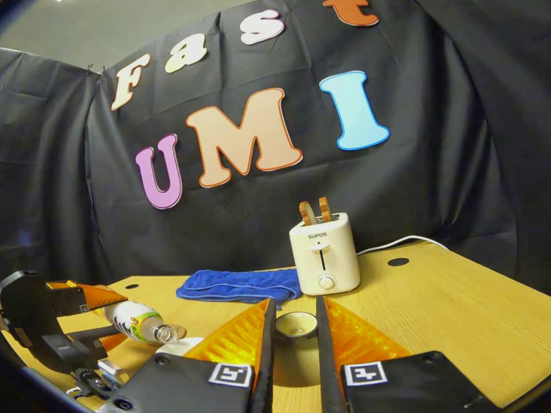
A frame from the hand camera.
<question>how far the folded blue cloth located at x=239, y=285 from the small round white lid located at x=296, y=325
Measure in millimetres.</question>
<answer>453</answer>
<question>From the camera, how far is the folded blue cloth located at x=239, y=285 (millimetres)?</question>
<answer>544</answer>
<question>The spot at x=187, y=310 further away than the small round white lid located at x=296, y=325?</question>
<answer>yep</answer>
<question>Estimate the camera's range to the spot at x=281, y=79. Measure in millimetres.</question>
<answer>794</answer>
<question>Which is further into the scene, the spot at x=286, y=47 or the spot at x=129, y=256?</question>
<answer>spot at x=129, y=256</answer>
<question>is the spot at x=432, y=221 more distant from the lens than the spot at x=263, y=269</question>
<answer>nope</answer>
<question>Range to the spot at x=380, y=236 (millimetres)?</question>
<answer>673</answer>
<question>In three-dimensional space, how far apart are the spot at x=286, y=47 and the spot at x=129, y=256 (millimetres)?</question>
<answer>1249</answer>
